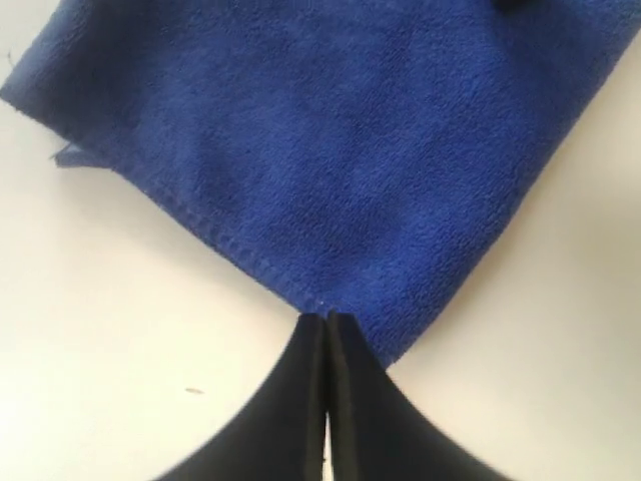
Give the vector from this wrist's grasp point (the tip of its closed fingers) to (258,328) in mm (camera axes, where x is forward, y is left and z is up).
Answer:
(91, 27, -15)

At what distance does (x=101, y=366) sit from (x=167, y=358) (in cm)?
3.0

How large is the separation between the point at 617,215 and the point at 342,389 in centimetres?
16.2

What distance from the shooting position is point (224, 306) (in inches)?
8.39

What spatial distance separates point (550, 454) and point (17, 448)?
0.221 metres

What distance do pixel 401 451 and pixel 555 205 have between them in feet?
0.530

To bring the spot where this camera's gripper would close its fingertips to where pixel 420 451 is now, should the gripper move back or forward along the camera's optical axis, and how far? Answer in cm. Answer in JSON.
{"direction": "back", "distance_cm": 5.5}

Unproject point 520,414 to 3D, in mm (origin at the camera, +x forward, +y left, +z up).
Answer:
(193, -78, -76)

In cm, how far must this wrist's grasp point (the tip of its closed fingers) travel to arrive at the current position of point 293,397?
4.0

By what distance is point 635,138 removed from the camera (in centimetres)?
19.6

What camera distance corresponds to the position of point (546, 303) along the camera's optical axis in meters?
0.195

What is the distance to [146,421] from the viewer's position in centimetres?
21.2

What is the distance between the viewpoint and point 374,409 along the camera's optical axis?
76 mm

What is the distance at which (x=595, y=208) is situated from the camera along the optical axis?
0.196m

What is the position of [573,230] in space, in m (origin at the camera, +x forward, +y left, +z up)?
(0.197, -0.101, -0.005)

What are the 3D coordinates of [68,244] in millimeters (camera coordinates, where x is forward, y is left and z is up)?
(223, 112, -12)

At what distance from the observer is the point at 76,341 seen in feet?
0.716

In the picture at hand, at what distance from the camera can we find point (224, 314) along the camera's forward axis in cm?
21.3

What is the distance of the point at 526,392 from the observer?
193 mm

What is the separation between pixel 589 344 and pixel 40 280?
0.760 ft

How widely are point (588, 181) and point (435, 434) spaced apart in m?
0.163

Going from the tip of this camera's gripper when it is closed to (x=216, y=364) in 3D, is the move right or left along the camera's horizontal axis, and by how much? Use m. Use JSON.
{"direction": "left", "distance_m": 0.045}
